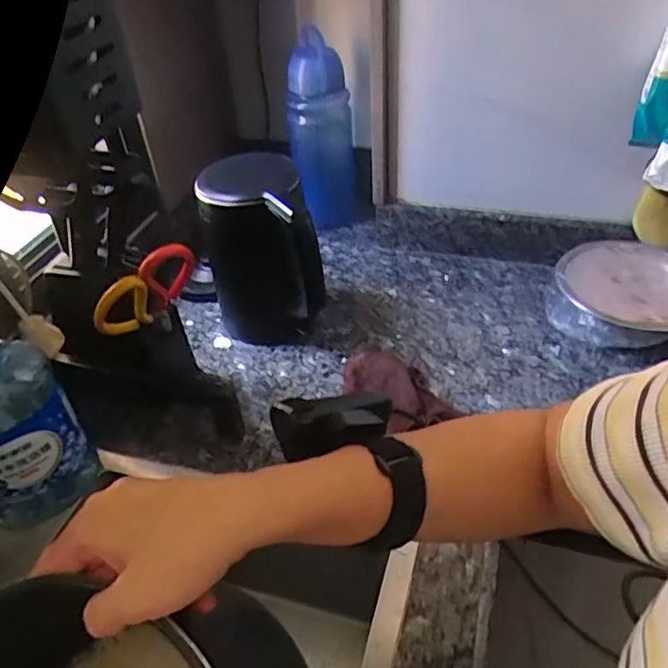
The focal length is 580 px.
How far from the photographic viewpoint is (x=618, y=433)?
288mm

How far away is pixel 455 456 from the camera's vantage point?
0.367 meters

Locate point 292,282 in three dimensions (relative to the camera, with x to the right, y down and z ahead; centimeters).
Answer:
(-5.2, -6.5, 71.9)

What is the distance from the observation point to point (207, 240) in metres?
0.737

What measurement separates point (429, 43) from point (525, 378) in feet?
1.713

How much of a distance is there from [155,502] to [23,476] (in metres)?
0.375

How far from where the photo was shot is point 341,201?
0.997 meters

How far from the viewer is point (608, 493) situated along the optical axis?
300mm

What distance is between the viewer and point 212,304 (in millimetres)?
866

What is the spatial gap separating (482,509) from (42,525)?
523mm

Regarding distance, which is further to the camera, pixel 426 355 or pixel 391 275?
pixel 391 275

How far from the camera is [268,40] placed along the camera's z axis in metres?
0.948

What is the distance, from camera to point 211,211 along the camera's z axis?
0.697 meters

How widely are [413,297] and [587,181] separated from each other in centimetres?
34.0

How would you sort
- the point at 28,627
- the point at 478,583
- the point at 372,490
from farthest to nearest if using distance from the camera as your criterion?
the point at 478,583, the point at 28,627, the point at 372,490

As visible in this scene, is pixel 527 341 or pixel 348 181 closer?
pixel 527 341

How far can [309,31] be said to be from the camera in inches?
34.59

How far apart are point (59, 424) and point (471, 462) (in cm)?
42.8

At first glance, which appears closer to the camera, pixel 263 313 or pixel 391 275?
pixel 263 313

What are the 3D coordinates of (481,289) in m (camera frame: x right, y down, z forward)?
(0.222, -0.066, 0.868)

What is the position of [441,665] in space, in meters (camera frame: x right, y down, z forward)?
(0.093, 0.286, 0.498)

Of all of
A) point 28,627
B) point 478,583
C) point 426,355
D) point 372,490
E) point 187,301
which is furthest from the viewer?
point 187,301

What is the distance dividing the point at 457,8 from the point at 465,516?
65.4 centimetres
